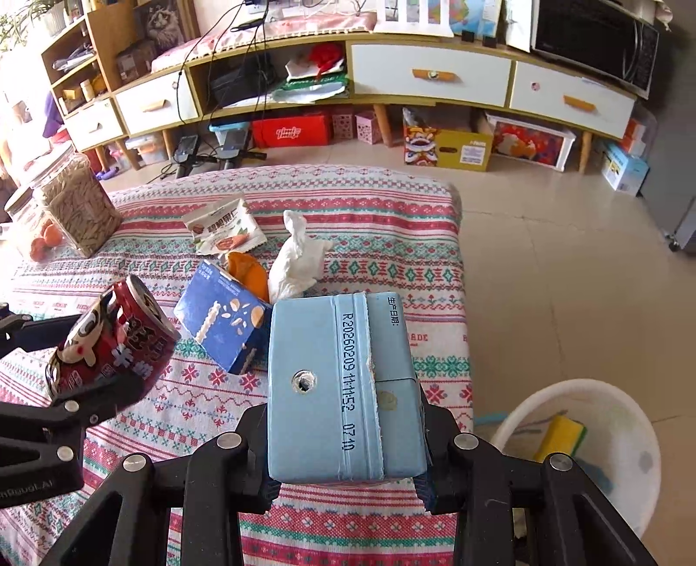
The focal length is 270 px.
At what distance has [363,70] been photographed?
2.757ft

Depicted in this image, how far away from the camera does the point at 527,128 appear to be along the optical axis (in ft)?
2.992

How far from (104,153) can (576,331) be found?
1977 millimetres

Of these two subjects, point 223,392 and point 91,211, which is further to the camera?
point 91,211

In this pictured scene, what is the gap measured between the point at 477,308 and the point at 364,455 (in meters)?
0.657

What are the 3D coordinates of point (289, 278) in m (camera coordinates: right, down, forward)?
(-0.049, -0.008, 0.258)

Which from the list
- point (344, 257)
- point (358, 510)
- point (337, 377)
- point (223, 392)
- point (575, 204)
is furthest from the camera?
point (575, 204)

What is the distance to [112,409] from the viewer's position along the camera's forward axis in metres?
0.107

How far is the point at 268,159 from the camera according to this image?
1.067m

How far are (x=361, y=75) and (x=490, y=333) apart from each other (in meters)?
0.896

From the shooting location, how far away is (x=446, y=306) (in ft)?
0.943

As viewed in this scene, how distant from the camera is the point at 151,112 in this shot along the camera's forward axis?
35.58 inches

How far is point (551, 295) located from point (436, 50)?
82.7 cm

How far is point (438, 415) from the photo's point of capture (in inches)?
3.46

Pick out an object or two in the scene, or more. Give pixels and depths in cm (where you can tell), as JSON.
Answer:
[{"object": "crumpled white tissue", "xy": [295, 257], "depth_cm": 26.2}, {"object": "white bin", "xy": [587, 442], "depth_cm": 23.0}, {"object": "blue snack box", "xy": [219, 320]}, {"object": "nut packet", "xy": [223, 231], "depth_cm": 32.7}, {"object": "orange peel", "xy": [247, 272], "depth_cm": 27.1}, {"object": "pale blue milk carton", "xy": [339, 383], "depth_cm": 7.7}]

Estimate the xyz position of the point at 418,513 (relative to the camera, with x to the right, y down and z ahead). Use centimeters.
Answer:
(5.3, 16.9, 18.0)

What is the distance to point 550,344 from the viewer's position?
1.920ft

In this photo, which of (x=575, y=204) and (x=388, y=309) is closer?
(x=388, y=309)
